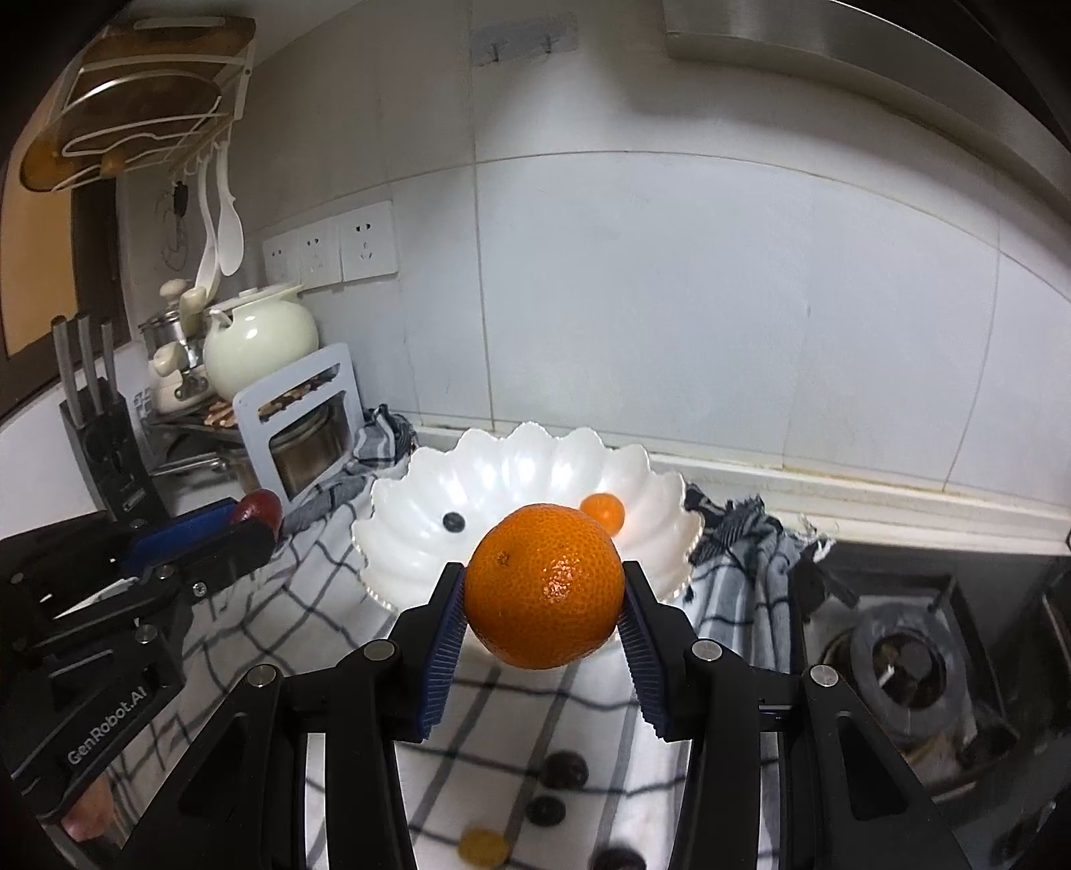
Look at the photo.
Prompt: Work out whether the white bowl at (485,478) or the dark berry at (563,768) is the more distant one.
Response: The white bowl

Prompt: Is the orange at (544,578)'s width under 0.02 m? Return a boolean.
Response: False

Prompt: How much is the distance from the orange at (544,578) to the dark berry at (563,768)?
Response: Around 0.177 m

